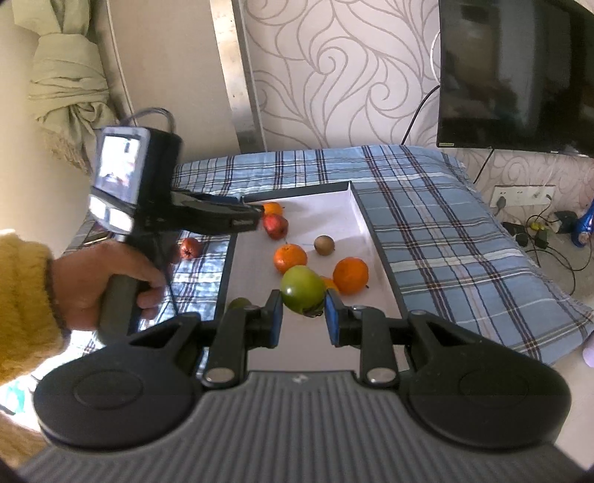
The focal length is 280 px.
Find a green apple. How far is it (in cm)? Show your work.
Position in the image: (303, 289)
Edge pixels: (298, 313), (308, 267)
Apparent size = √((308 − 298)² + (313 − 267)²) = 47 px
Actual size ≈ 2.5 cm
Distance from the camera = focal length × actual size / apparent size = 280 × 2.5 / 47 = 14.9 cm
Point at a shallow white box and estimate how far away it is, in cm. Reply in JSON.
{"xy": [356, 211], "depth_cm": 39.6}
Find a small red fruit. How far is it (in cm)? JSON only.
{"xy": [190, 248], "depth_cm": 37.7}
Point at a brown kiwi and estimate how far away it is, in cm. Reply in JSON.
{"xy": [324, 245], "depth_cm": 34.5}
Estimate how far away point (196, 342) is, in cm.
7.6
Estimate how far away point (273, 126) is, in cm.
71.1
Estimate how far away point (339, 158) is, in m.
0.575
